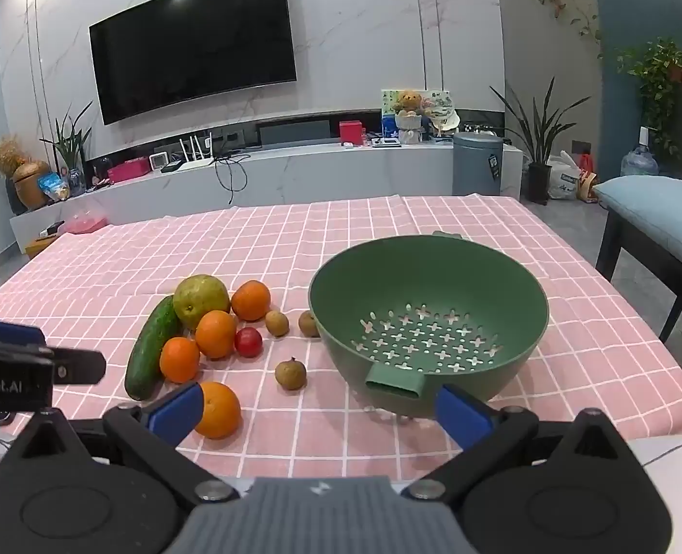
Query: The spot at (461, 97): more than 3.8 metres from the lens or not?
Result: Nope.
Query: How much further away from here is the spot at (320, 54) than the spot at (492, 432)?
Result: About 1.60 metres.
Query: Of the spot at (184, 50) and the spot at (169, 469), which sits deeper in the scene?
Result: The spot at (184, 50).
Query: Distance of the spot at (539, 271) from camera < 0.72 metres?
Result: Yep.
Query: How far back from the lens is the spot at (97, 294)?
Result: About 0.47 metres.
